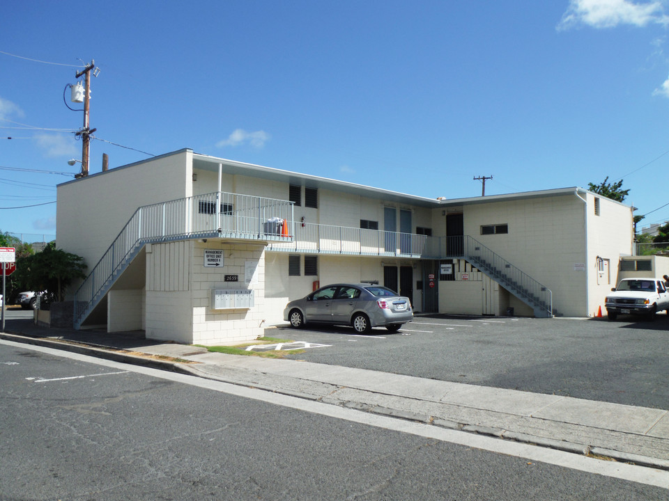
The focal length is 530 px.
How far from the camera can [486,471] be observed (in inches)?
193

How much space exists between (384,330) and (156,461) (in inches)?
491

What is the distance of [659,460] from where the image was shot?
5094mm

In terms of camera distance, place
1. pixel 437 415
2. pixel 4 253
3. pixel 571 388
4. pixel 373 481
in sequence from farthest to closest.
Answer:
1. pixel 4 253
2. pixel 571 388
3. pixel 437 415
4. pixel 373 481

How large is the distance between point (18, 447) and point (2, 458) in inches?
13.2

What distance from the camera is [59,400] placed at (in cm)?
759

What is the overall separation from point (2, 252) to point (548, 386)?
16317 millimetres

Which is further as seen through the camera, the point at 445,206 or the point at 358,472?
the point at 445,206

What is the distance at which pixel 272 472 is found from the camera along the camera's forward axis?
4.84 metres

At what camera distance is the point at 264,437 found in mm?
5891

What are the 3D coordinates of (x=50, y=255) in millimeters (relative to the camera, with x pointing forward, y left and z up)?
(17750, 9540, -176)

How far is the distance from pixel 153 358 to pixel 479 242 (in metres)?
19.0

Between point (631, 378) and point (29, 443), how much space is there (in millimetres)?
8756

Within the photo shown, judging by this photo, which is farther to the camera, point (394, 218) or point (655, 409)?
point (394, 218)

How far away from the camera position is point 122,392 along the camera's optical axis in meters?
8.10

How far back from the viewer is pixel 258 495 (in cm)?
433

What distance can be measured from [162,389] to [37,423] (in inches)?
86.8

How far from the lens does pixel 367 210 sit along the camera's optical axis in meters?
24.5

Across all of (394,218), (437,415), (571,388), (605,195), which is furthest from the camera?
(605,195)

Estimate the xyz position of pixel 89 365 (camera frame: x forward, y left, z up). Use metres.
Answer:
(10.66, 4.94, -2.33)

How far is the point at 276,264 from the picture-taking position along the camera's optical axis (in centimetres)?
1989

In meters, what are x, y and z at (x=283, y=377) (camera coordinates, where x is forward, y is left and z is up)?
(9.17, 0.89, -2.21)

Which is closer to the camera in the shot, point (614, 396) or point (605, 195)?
point (614, 396)
